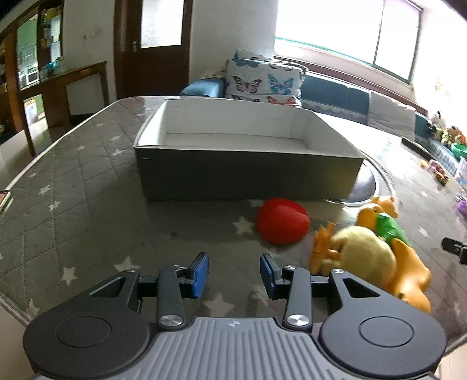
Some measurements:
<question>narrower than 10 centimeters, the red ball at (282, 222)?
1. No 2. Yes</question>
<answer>2. Yes</answer>
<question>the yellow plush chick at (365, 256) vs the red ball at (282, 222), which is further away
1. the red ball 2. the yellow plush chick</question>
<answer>1. the red ball</answer>
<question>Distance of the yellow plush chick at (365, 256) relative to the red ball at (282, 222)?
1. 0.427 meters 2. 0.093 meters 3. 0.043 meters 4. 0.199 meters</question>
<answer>2. 0.093 meters</answer>
